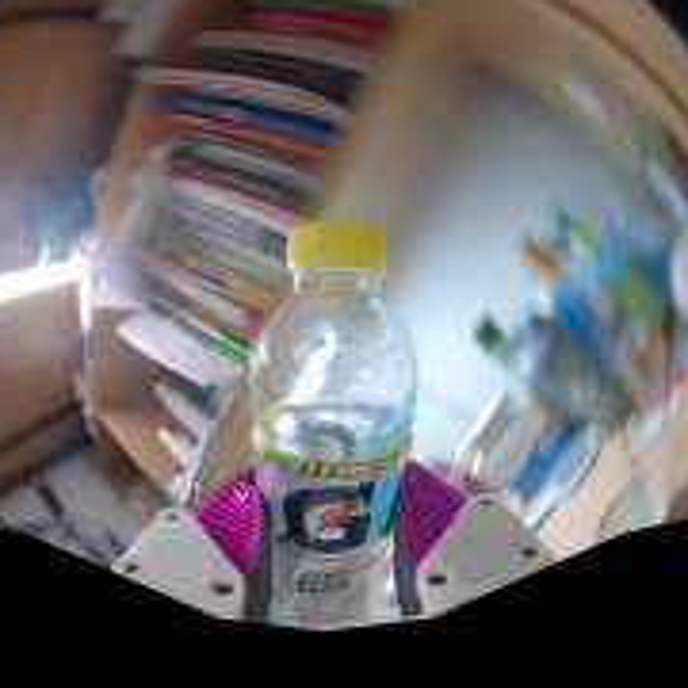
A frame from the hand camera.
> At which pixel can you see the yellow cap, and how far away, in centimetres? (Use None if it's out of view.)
x=338, y=246, 9.6 centimeters
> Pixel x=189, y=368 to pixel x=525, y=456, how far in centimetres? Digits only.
52.8
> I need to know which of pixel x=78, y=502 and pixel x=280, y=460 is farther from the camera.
pixel x=78, y=502
